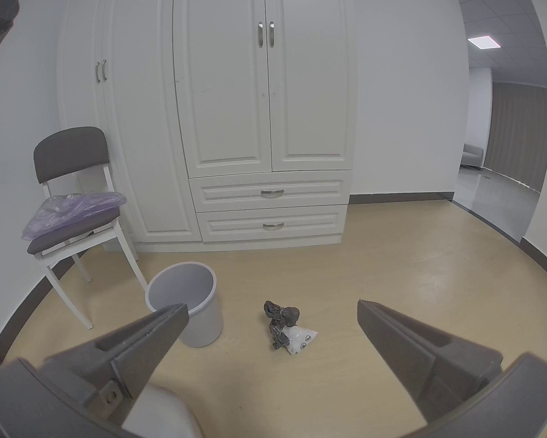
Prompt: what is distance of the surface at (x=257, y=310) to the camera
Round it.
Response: It's 70 cm away.

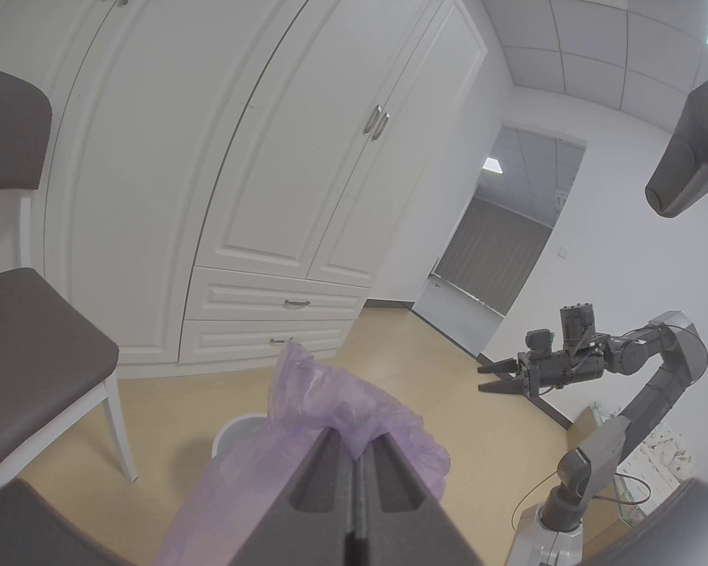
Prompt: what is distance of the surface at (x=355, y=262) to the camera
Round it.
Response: It's 103 cm away.

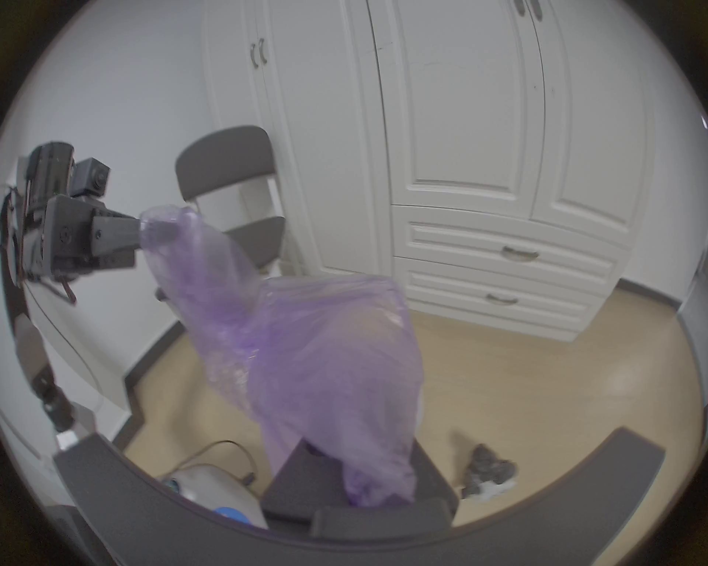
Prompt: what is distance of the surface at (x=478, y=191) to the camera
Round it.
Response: It's 41 cm away.

